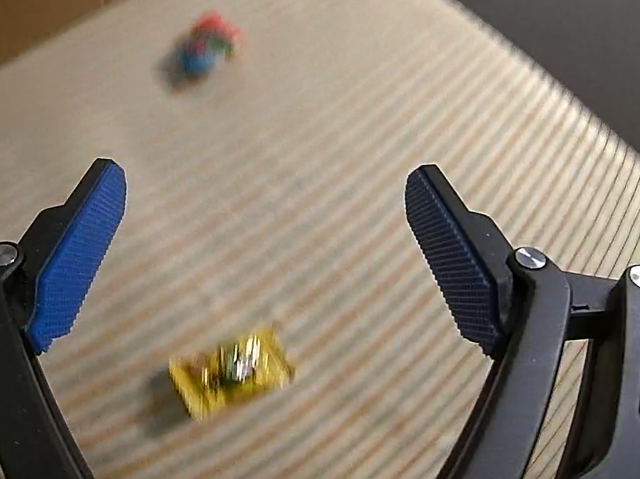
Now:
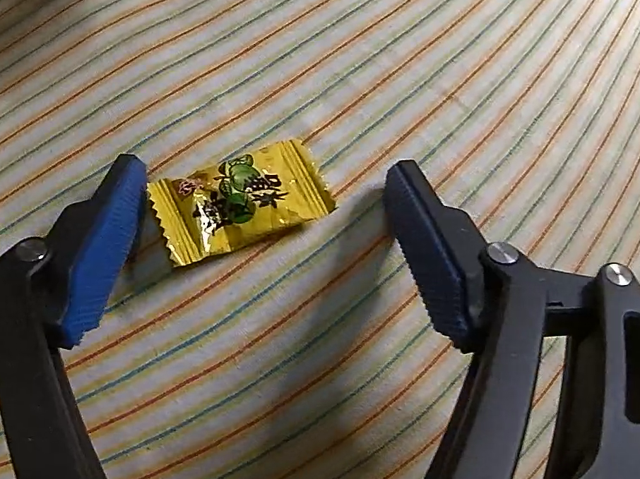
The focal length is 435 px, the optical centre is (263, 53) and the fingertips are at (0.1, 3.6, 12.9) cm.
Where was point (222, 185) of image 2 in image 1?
[219, 364]
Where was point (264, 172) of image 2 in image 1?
[246, 352]
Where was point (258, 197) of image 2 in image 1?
[243, 368]
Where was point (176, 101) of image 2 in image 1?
[181, 300]
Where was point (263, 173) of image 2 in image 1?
[246, 352]
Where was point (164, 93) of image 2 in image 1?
[171, 292]
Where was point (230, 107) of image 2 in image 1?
[222, 303]
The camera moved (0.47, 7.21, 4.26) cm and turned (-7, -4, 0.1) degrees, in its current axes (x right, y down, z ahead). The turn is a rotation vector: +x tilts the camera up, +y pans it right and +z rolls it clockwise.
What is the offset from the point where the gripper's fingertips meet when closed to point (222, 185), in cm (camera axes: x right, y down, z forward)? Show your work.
Same point in image 1: (219, 364)
Lens distortion: too large to triangulate
Depth by eye ≈ 11.5 cm
Right of the camera = (x - centre x) · depth / focal length = (222 - 263) · 11.5 / 435 = -1.1 cm
Down from the camera = (y - centre y) · depth / focal length = (185 - 53) · 11.5 / 435 = 3.5 cm
From the fingertips = (right, down, depth) - fingertips = (-1.1, 3.5, 11.5) - (0.1, 3.6, 12.9) = (-1.2, -0.1, -1.4) cm
Between the fingers? yes
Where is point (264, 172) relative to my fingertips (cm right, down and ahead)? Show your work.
Same point in image 1: (246, 352)
Lens distortion: too large to triangulate
Depth by eye ≈ 11.9 cm
Right of the camera = (x - centre x) · depth / focal length = (264 - 263) · 11.9 / 435 = 0.0 cm
Down from the camera = (y - centre y) · depth / focal length = (172 - 53) · 11.9 / 435 = 3.3 cm
From the fingertips = (right, down, depth) - fingertips = (0.0, 3.3, 11.9) - (0.1, 3.6, 12.9) = (-0.1, -0.3, -1.0) cm
Between the fingers? yes
